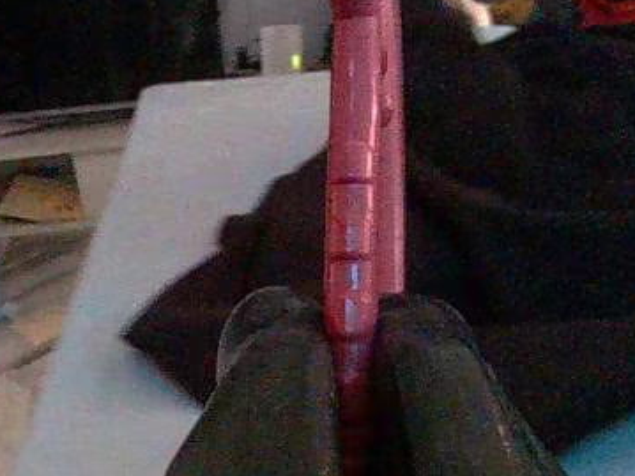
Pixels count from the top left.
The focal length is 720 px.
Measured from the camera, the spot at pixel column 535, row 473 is 6.2 cm away.
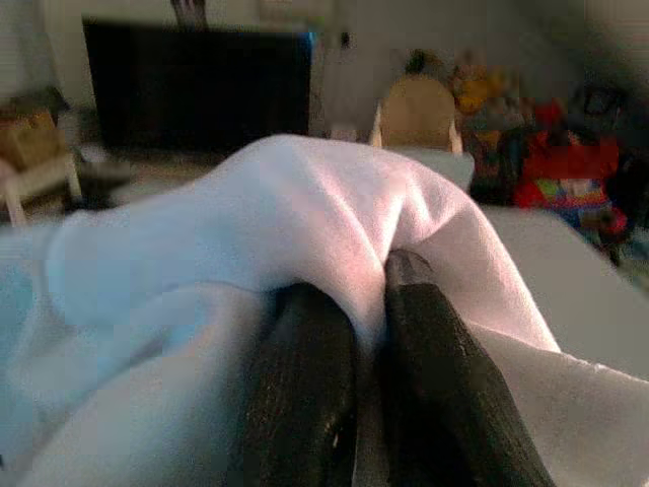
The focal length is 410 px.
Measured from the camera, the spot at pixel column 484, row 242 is 10.3 cm away.
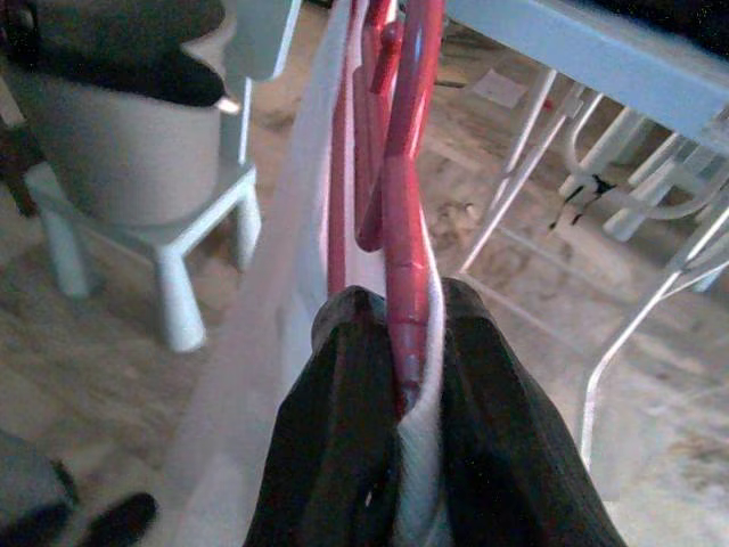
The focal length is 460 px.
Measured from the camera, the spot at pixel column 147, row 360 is 87.5 cm away.
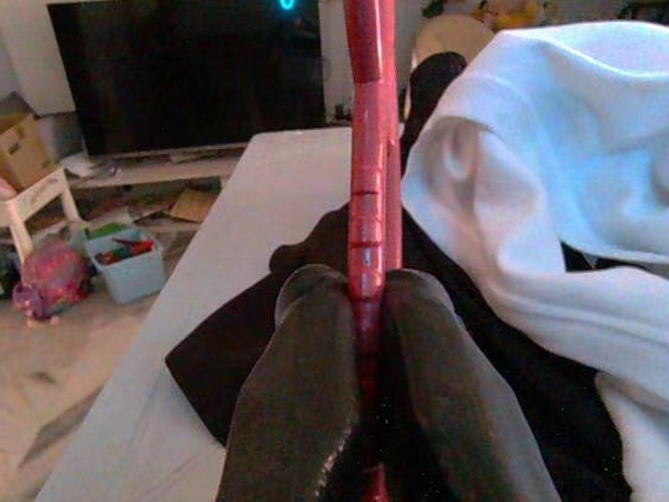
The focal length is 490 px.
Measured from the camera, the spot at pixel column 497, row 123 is 23.1 cm away.
